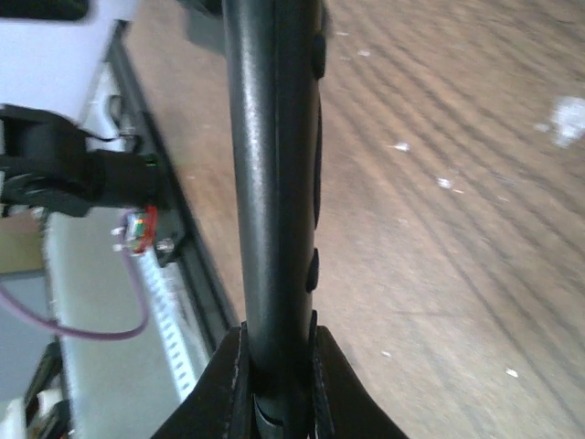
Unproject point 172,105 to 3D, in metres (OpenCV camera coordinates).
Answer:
(-0.135, -0.130, 0.406)

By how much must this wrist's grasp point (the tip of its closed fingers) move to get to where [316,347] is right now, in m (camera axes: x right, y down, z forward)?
(0.004, -0.007, -0.018)

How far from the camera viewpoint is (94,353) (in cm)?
54.8

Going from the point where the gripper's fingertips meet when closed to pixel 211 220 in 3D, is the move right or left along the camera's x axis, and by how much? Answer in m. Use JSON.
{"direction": "left", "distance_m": 0.077}

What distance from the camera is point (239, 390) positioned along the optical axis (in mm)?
62

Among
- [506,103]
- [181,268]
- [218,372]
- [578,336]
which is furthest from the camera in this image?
[181,268]

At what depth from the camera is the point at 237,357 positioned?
0.072m

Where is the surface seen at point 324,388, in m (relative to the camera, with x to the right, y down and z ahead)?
(0.006, 0.030, 0.063)

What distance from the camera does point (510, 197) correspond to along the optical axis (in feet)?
0.541

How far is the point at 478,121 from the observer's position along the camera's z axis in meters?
0.176

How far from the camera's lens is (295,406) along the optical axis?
0.073 meters

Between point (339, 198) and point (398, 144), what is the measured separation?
51 millimetres

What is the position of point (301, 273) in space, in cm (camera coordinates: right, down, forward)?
(0.2, 0.9, 6.2)

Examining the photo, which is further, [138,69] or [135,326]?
[138,69]

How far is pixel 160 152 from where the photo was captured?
0.409 metres

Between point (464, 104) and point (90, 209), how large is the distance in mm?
340

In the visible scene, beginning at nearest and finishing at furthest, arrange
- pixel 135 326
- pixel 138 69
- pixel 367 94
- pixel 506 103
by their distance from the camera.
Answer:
1. pixel 506 103
2. pixel 367 94
3. pixel 135 326
4. pixel 138 69

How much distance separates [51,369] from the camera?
67.6cm

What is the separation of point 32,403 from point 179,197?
0.712 meters

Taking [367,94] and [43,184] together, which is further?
[43,184]

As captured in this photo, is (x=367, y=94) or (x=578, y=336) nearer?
(x=578, y=336)

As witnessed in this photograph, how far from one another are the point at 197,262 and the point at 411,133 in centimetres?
23.7

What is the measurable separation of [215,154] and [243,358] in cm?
28.8

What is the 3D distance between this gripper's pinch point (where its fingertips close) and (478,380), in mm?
125

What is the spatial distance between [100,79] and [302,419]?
660 millimetres

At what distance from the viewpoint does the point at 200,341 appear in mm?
341

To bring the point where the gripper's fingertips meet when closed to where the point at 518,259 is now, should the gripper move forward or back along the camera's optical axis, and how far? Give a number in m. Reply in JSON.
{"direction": "forward", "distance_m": 0.066}
